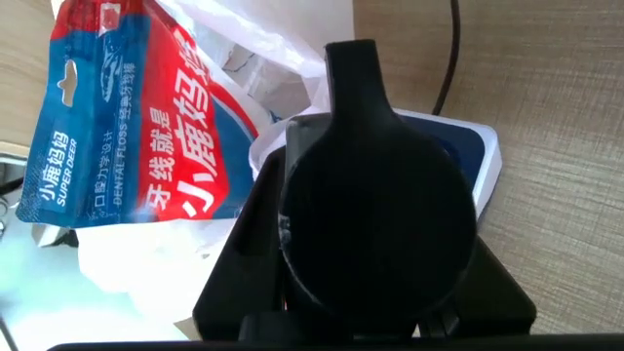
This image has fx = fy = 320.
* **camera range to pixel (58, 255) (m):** 1.826
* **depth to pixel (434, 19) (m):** 0.247
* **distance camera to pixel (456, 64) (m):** 0.230
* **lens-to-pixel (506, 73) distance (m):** 0.212
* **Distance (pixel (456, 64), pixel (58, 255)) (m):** 2.310
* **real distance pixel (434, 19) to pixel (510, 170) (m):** 0.130
